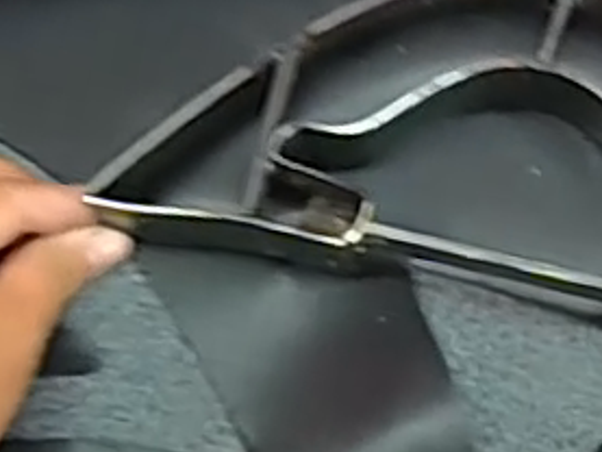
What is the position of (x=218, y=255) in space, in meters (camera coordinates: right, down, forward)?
(-0.028, 0.010, 0.445)

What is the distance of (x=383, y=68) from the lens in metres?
0.451

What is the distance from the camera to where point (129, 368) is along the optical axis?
0.435 m

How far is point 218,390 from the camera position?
1.413ft

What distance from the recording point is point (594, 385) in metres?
0.418

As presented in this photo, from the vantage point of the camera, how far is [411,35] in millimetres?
453

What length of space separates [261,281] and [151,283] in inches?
1.50

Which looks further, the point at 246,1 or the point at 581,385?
the point at 246,1

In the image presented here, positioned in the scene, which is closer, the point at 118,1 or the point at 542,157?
the point at 542,157

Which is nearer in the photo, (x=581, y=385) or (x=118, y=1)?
(x=581, y=385)

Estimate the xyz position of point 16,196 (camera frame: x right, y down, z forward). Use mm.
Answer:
(-91, -9, 417)

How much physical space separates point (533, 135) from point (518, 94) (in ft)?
0.052

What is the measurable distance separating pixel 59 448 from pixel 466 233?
0.153 metres

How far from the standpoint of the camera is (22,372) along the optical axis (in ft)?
1.340

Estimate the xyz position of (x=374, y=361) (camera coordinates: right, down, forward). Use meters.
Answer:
(0.024, 0.045, 0.420)

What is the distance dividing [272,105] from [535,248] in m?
0.103

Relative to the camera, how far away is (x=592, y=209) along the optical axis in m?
0.436

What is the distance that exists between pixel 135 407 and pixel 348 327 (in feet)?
0.248

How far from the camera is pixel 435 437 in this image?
40.2cm

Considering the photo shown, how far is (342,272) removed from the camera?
0.434 meters

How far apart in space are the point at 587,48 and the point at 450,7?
5.2 cm
